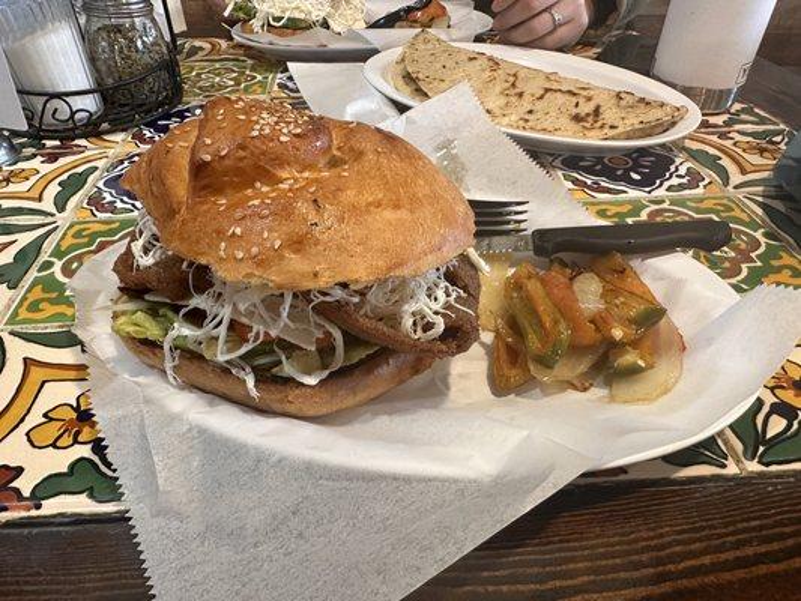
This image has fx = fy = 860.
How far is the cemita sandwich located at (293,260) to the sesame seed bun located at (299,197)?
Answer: It comes to 2.9 cm.
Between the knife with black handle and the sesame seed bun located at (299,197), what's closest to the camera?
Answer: It's the sesame seed bun.
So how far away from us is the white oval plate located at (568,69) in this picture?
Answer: Approximately 73.7 cm.
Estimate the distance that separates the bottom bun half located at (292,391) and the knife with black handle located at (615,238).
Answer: 18.4 cm
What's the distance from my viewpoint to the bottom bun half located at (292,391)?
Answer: It's 35.0 cm away.
